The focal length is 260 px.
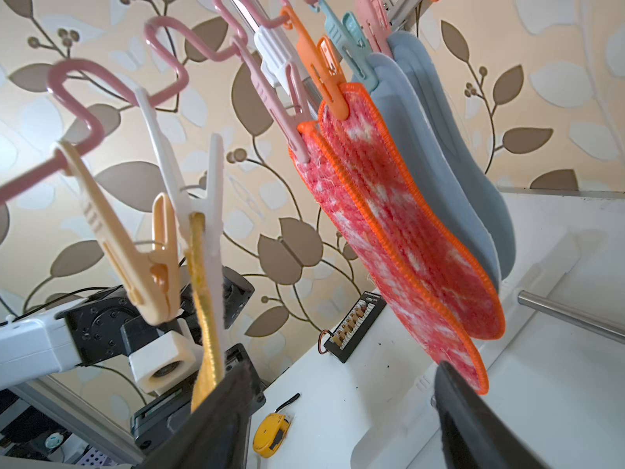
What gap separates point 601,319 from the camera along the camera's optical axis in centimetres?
24.5

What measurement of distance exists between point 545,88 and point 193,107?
2.090 ft

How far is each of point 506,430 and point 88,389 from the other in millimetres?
847

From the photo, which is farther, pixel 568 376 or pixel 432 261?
pixel 568 376

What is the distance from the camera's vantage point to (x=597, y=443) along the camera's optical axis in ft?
0.646

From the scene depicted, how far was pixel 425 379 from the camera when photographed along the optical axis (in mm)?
303

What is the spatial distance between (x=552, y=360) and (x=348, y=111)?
324 mm

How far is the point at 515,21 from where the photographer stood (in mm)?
354

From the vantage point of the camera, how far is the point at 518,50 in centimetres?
37.2

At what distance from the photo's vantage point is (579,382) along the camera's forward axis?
23.1 centimetres

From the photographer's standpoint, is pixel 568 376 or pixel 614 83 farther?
pixel 614 83

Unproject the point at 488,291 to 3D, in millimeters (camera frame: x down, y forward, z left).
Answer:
(31, 144, -103)

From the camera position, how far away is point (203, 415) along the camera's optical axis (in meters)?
0.075

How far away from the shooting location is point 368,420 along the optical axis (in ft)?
1.207

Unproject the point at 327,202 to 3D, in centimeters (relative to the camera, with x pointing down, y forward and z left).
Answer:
(-2.2, 19.2, -1.3)

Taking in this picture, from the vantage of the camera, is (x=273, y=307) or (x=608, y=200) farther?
(x=273, y=307)

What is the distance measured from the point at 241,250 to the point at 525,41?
0.628m
